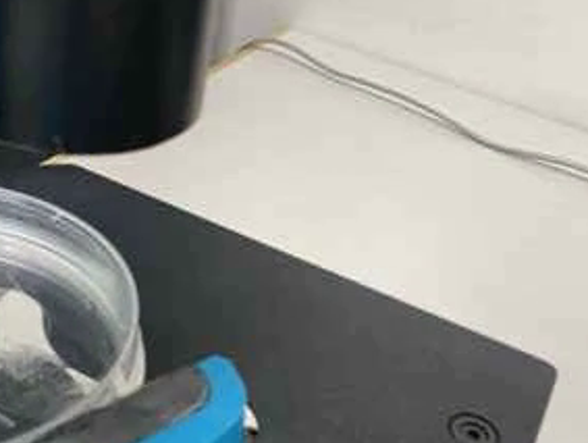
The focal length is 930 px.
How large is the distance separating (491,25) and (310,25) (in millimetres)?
169

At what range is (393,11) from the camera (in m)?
0.85

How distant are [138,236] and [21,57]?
0.14 metres

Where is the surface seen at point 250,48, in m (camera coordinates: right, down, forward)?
(-0.040, -0.157, 0.863)

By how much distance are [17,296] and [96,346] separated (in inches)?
1.00

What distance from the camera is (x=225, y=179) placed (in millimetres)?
665

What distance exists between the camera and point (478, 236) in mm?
653

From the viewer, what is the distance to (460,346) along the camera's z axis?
250 millimetres

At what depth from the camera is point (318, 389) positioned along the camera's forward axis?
0.750 ft

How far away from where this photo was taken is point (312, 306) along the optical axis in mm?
256

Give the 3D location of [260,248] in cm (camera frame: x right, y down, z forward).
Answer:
(-1.0, 0.8, 27.7)

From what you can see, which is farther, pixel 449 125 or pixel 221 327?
pixel 449 125

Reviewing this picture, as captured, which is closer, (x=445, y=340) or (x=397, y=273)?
(x=445, y=340)

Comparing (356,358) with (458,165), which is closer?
(356,358)

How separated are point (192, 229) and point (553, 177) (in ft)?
1.70

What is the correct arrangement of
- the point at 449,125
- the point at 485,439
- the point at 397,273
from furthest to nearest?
1. the point at 449,125
2. the point at 397,273
3. the point at 485,439

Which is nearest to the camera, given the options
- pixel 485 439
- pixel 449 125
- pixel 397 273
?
pixel 485 439

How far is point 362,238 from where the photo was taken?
628mm

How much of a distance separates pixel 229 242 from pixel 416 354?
2.62 inches

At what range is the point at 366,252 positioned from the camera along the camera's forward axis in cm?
61.5

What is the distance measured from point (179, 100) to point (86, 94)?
0.02 meters

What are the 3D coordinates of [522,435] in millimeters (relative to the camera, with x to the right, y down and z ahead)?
(55, 51, 225)

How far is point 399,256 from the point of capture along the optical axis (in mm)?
616
